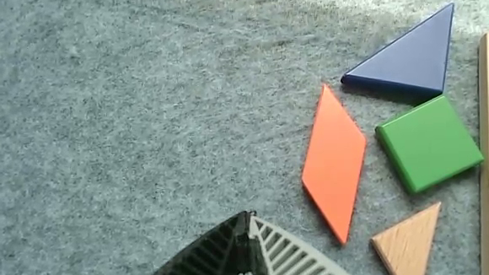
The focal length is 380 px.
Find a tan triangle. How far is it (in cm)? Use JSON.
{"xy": [403, 246], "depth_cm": 16.5}
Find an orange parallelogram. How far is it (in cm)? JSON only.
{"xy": [335, 150], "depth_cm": 17.4}
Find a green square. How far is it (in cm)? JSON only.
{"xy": [430, 146], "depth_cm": 17.2}
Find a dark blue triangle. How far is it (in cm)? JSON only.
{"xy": [409, 66], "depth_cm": 18.0}
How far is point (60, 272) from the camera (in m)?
0.183
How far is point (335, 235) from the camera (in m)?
0.168
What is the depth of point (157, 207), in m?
0.185
